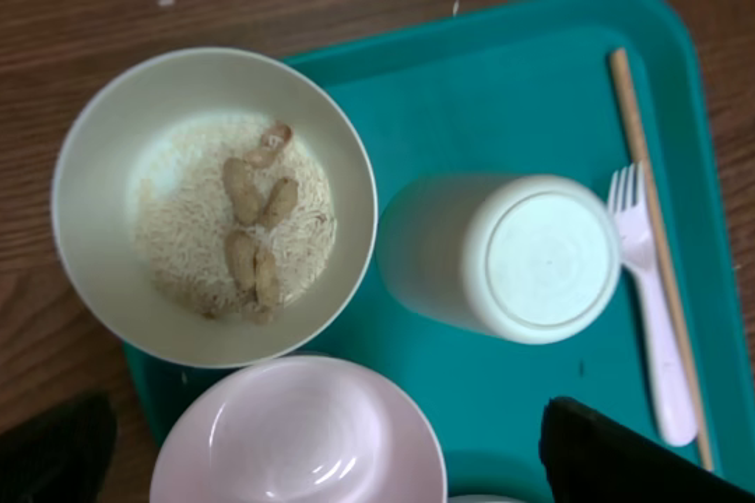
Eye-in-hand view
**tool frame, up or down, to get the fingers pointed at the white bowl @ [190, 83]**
Up

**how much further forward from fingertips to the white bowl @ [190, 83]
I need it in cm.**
Approx. 12.2 cm

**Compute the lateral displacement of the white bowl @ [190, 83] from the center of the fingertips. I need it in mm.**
Left: 56 mm

